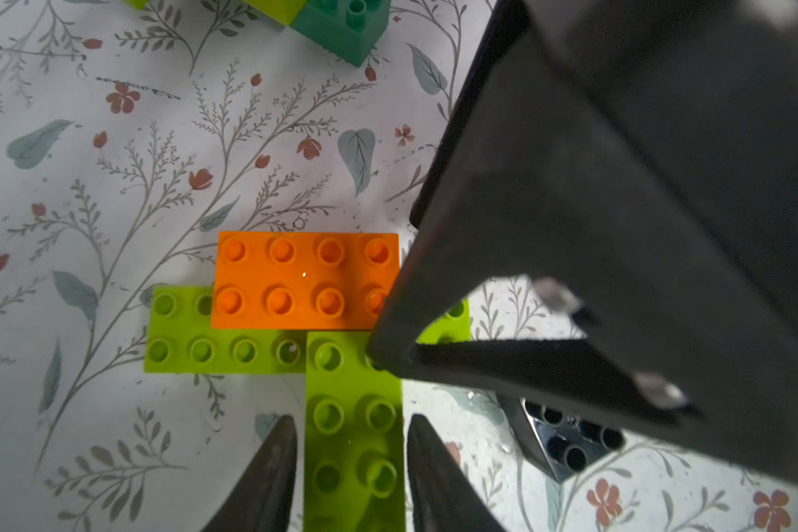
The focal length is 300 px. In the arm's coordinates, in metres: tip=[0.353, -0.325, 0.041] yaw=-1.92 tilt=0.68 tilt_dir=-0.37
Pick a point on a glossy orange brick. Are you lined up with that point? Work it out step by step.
Glossy orange brick: at (306, 278)
Spot straight below the gripper: (357, 429)
Error right in the image ≈ -0.017 m
Error up in the image ≈ 0.045 m
Image right, in the arm's axes = (cos(yaw), sin(yaw)) = (cos(-1.92), sin(-1.92)) = (-0.342, -0.940)
Image up, in the arm's axes = (-sin(yaw), cos(yaw)) = (0.940, -0.342)
Move = error right · image right + error up · image up = -0.017 · (-0.342, -0.940) + 0.045 · (0.940, -0.342) = (0.048, 0.001) m
New position = tip + move = (0.353, -0.325) + (0.048, 0.001) = (0.401, -0.324) m
Distance to move = √(0.048² + 0.001²) = 0.048 m
Lined up (within 0.02 m)? 0.048 ≥ 0.02, so no
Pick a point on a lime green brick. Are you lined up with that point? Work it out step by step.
Lime green brick: at (351, 413)
Spot straight below the gripper: (357, 429)
Error right in the image ≈ -0.001 m
Error up in the image ≈ 0.007 m
Image right, in the arm's axes = (cos(yaw), sin(yaw)) = (cos(-1.92), sin(-1.92)) = (-0.342, -0.940)
Image up, in the arm's axes = (-sin(yaw), cos(yaw)) = (0.940, -0.342)
Move = error right · image right + error up · image up = -0.001 · (-0.342, -0.940) + 0.007 · (0.940, -0.342) = (0.007, -0.001) m
New position = tip + move = (0.353, -0.325) + (0.007, -0.001) = (0.360, -0.326) m
Distance to move = √(0.007² + (-0.001)²) = 0.007 m
Lined up (within 0.02 m)? 0.007 < 0.02, so yes
